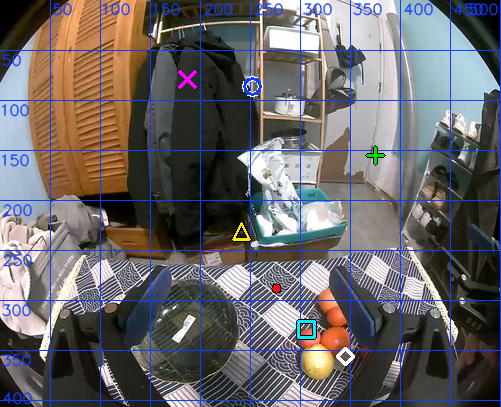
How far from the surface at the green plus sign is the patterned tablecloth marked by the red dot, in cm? 185.0 centimeters
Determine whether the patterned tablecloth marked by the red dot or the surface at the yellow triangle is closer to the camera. the patterned tablecloth marked by the red dot
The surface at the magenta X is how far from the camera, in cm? 47.7 centimeters
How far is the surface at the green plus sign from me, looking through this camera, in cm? 160.0 centimeters
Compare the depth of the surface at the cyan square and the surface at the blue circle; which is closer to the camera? the surface at the cyan square
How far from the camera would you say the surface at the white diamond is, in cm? 27.9 centimeters
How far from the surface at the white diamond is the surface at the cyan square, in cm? 11.8 centimeters
